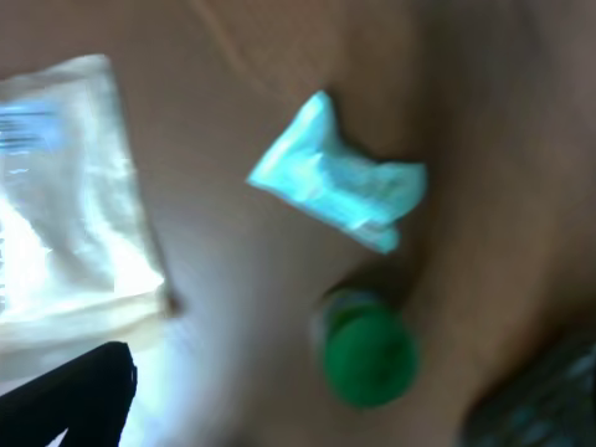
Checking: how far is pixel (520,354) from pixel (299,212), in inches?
10.2 in

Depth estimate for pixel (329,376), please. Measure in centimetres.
27.8 cm

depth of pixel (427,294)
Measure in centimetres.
36.5 cm

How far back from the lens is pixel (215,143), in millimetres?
336 mm

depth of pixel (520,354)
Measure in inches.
15.0 in

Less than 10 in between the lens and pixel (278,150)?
nope

